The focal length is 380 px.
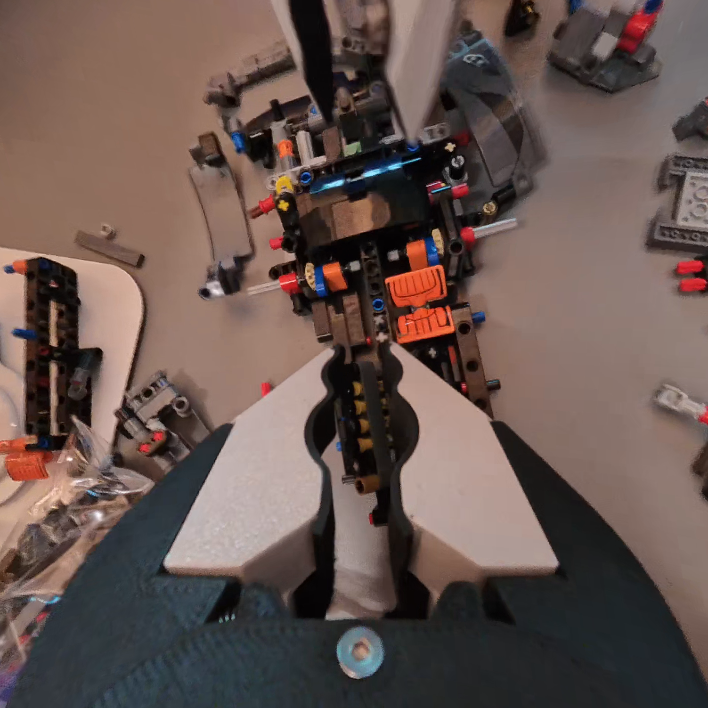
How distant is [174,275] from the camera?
226mm

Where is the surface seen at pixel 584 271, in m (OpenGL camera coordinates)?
(0.108, 0.037, -0.178)

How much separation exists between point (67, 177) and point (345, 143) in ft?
0.626

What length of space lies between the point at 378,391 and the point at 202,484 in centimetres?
8.8

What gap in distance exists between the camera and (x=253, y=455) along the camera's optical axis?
8.4cm

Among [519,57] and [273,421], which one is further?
[519,57]

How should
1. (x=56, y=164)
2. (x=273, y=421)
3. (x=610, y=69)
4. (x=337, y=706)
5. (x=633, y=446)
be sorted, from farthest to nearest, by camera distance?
1. (x=56, y=164)
2. (x=610, y=69)
3. (x=633, y=446)
4. (x=273, y=421)
5. (x=337, y=706)

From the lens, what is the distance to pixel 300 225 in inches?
6.75

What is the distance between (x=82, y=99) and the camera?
262 millimetres

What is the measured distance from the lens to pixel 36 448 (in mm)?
195

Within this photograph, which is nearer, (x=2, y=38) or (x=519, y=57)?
(x=519, y=57)

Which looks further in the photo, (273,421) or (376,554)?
(376,554)

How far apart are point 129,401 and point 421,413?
0.167 meters

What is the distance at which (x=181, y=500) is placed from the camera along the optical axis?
73 mm

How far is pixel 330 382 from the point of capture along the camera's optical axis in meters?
0.113

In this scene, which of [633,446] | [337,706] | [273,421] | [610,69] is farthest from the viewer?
[610,69]

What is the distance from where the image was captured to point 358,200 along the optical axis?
0.163 m

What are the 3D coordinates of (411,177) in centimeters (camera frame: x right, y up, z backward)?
(2.4, 7.1, -16.4)

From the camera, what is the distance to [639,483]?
0.514ft

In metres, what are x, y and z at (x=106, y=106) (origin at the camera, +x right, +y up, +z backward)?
(-0.153, 0.151, -0.257)

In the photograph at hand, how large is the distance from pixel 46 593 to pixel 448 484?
193 mm

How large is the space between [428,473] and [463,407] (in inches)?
1.02

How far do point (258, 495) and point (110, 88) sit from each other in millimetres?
297
